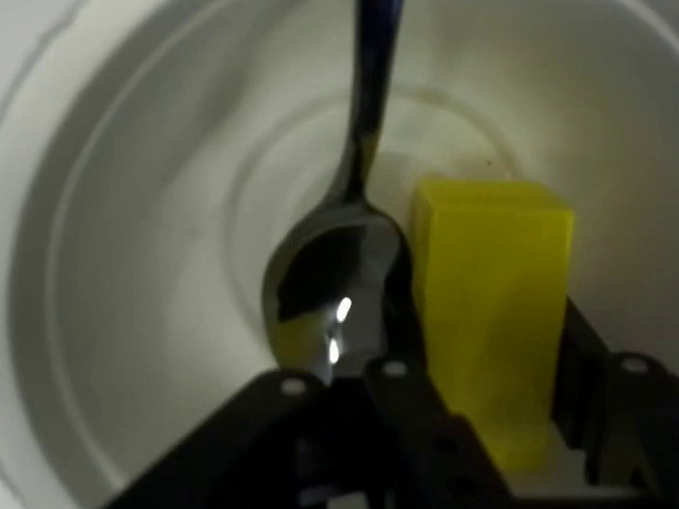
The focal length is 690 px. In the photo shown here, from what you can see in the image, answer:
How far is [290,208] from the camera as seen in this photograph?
0.529 ft

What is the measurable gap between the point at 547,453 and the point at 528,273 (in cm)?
4.1

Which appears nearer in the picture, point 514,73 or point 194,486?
point 194,486

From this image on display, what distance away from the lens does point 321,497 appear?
120 millimetres

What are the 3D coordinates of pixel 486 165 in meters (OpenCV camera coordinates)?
(0.035, -0.021, 0.164)

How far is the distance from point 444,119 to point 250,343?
0.072 m

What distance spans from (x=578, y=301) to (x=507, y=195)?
0.137 feet

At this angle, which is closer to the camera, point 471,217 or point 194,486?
point 194,486

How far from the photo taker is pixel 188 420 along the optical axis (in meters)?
0.167

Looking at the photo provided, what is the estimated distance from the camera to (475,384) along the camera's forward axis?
0.481 ft

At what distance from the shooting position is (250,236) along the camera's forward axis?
0.534 ft

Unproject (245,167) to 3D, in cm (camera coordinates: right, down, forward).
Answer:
(-2.1, -2.0, 15.7)

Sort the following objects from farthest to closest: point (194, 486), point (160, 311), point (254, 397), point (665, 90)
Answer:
point (160, 311) > point (665, 90) > point (254, 397) > point (194, 486)

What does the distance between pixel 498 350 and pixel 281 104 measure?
71 millimetres

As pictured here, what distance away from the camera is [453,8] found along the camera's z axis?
0.136 m

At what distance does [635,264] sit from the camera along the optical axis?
0.160 metres

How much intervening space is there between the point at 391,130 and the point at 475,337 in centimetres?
5.1

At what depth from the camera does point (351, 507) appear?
0.169m

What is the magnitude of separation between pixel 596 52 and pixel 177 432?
0.125m

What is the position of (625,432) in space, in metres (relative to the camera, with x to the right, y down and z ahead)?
(0.044, 0.028, 0.106)

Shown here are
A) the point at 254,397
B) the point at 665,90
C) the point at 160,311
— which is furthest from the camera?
the point at 160,311

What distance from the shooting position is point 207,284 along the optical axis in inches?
6.45
